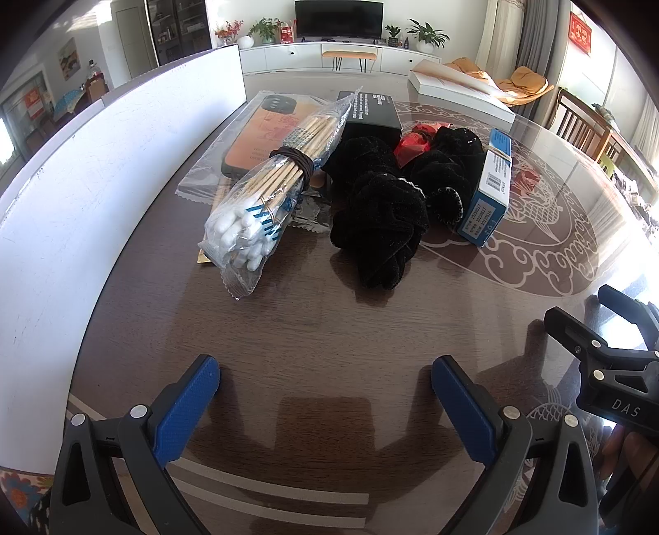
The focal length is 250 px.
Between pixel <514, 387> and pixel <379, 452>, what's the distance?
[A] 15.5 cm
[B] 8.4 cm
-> B
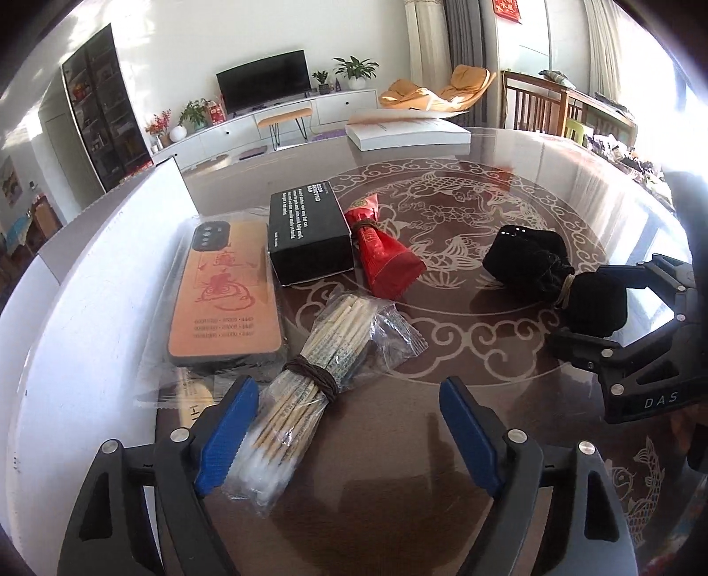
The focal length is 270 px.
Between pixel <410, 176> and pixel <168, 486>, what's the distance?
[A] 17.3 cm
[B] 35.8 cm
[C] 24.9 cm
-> B
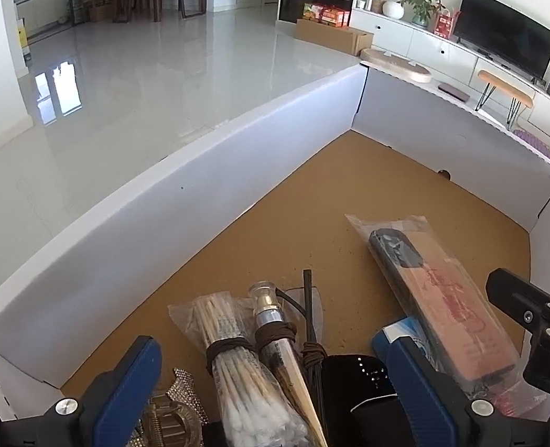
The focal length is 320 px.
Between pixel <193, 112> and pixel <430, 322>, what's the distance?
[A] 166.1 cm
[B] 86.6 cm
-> A
